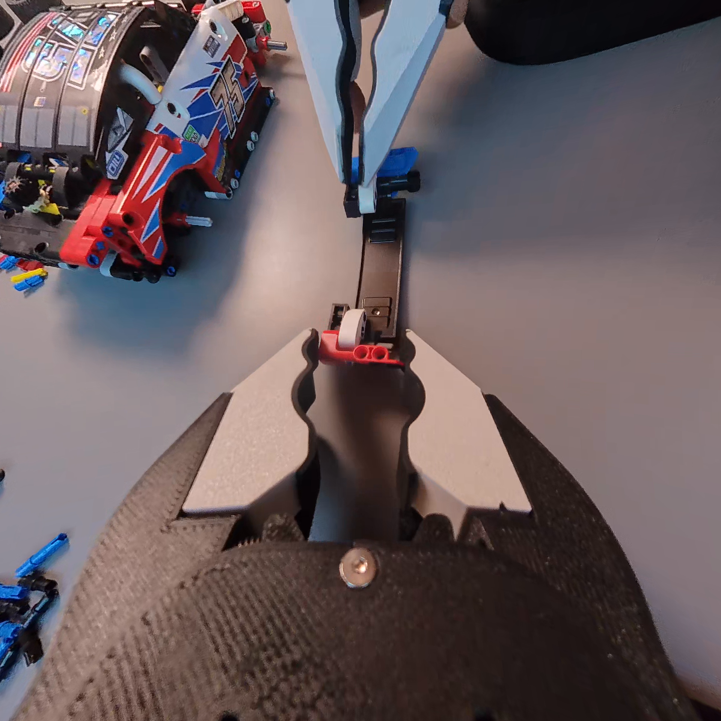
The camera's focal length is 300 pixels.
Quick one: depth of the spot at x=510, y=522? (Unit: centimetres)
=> ~6.1 cm
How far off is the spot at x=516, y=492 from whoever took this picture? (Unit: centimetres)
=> ~6.6 cm
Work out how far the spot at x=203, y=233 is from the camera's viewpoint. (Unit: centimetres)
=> ~19.8 cm
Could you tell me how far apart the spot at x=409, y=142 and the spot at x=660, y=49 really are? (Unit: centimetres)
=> ~15.7 cm
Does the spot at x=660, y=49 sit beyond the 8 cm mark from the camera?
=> Yes
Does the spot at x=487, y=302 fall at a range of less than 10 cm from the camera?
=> No
